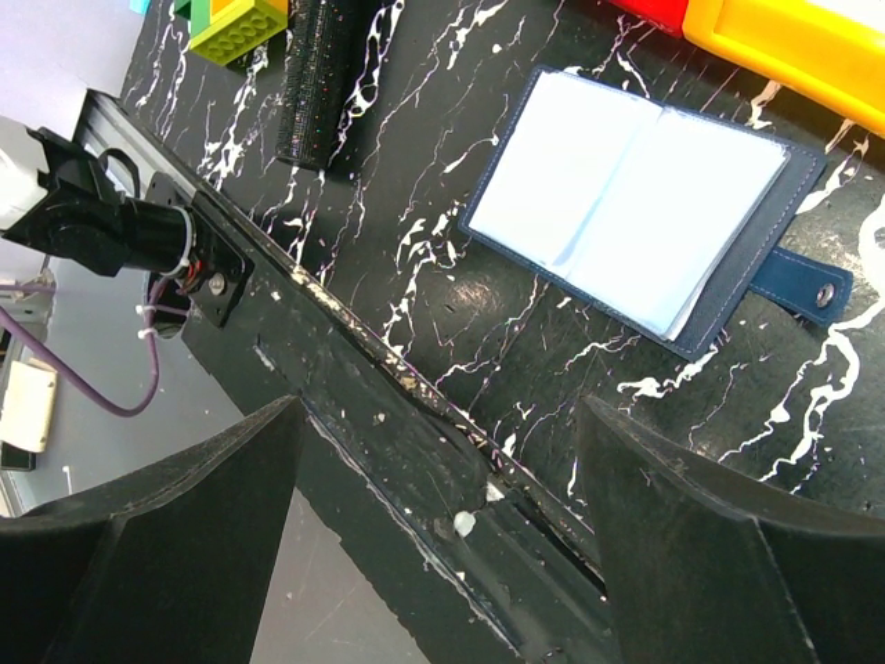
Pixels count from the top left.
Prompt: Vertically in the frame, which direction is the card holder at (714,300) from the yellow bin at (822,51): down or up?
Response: down

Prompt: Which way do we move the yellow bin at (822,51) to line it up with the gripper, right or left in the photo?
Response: left

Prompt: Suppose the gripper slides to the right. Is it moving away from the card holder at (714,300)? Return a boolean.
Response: false

